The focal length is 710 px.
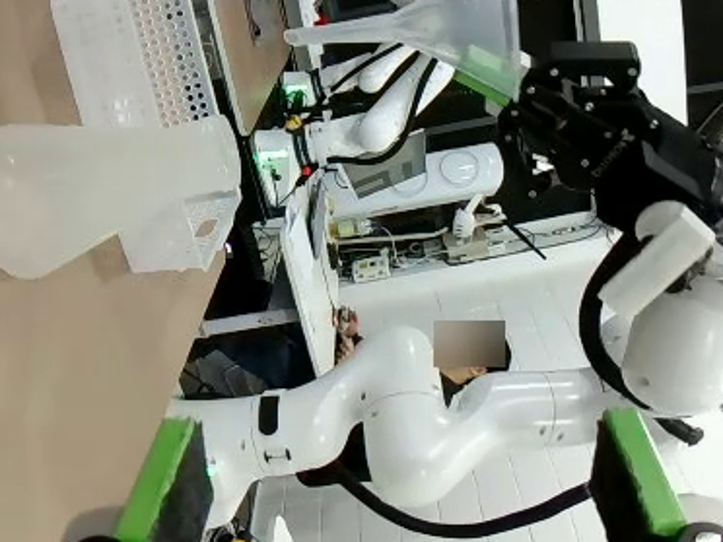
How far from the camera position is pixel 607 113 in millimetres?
410

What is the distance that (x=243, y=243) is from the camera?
9.433 ft

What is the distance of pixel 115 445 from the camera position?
0.536 metres

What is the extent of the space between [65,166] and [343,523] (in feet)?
10.103

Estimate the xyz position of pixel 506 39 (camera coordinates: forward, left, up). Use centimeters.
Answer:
(39.1, -8.4, 13.5)

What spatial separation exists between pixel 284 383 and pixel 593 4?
10.430 feet

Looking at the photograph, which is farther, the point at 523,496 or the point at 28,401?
the point at 523,496

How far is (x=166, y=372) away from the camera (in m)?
0.681

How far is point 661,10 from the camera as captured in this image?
4058mm

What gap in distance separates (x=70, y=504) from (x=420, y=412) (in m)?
0.472

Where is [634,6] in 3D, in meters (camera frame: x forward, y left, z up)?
(4.049, -1.739, 1.684)

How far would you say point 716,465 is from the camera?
9.505 feet

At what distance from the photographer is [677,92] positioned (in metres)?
4.336

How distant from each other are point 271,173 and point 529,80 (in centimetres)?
159.0

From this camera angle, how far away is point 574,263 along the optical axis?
15.481 ft

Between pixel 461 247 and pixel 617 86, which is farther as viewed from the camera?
pixel 461 247

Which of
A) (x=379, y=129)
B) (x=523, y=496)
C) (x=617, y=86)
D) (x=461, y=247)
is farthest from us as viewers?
(x=461, y=247)

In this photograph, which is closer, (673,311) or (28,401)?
(28,401)

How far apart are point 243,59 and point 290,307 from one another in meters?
0.782

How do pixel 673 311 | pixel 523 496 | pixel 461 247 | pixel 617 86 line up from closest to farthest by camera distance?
1. pixel 617 86
2. pixel 673 311
3. pixel 523 496
4. pixel 461 247

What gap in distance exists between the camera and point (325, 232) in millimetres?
2627

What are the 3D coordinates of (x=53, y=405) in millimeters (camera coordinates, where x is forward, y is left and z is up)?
(455, 215, -95)

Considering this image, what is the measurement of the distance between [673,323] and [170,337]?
0.483m
